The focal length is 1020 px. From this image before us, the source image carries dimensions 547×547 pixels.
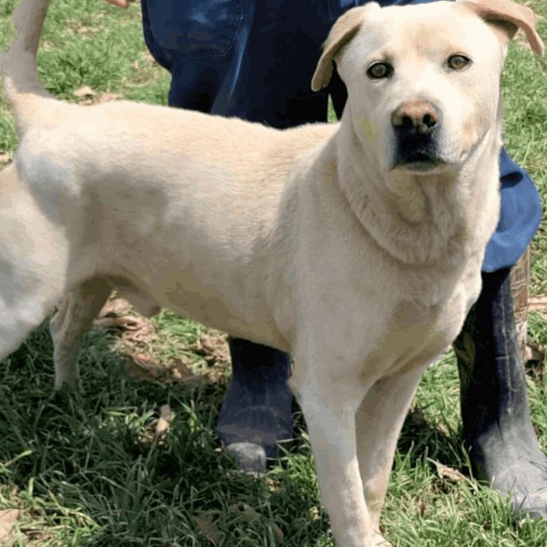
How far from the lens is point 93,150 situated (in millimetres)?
2943

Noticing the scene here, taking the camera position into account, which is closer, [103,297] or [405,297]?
[405,297]

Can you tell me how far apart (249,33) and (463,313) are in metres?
1.08

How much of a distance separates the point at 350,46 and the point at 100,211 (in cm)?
92

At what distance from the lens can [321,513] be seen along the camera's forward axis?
3178 millimetres

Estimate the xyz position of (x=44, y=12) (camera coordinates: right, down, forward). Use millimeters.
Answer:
(-732, -833, 3234)

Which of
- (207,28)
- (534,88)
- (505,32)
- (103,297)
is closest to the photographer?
(505,32)

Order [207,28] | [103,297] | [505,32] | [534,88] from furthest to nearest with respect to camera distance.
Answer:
[534,88]
[103,297]
[207,28]
[505,32]

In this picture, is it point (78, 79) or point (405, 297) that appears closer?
point (405, 297)

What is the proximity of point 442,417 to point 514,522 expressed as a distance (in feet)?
1.82

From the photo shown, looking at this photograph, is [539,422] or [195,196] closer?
[195,196]

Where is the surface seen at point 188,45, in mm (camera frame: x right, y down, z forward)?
(-262, -700, 3124)

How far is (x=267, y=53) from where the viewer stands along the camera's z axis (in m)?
3.15

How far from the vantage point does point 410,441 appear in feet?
11.6

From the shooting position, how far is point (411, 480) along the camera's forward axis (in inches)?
130

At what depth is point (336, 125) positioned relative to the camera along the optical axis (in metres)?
2.90

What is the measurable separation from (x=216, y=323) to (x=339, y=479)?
0.67 meters

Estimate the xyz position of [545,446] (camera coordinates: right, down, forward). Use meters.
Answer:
(0.93, 0.59, 3.49)

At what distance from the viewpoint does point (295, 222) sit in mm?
2772

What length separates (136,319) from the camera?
173 inches

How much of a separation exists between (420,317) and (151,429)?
54.1 inches

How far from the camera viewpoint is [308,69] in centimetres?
321

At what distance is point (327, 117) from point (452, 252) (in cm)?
105
